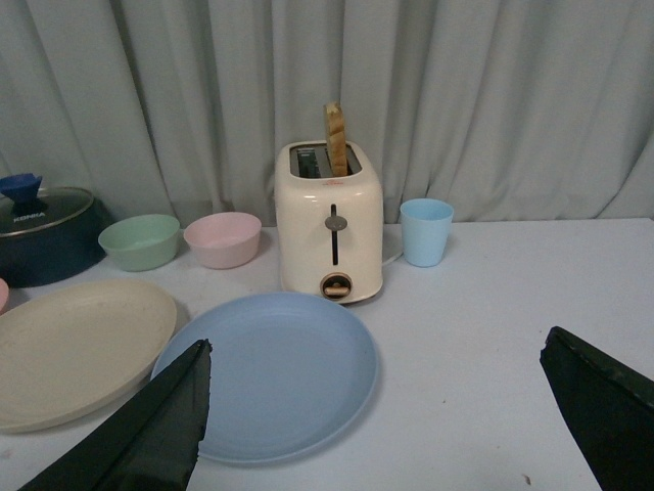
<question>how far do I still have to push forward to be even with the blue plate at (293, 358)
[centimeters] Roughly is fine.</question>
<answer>26 cm along the approach axis.</answer>
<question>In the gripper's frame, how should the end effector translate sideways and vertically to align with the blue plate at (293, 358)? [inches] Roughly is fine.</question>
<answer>It's 2 in to the left and 10 in down in the gripper's frame.</answer>
